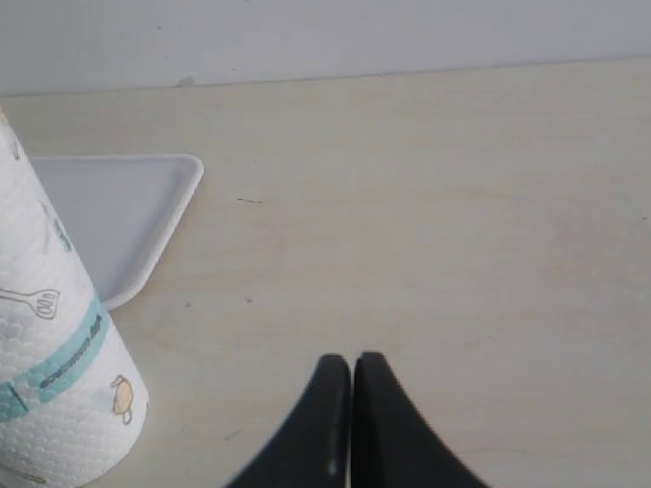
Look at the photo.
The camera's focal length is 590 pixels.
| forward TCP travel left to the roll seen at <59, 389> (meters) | 0.116 |
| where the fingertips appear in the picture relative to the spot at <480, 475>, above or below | above |
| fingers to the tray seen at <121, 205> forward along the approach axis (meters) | 0.354 |
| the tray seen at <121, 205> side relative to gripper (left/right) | left |
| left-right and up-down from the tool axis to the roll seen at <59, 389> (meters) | left by 0.124 / down by 0.078 |
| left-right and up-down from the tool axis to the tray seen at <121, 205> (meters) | left by 0.182 / down by 0.070 |
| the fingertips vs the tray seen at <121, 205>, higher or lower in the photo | lower |
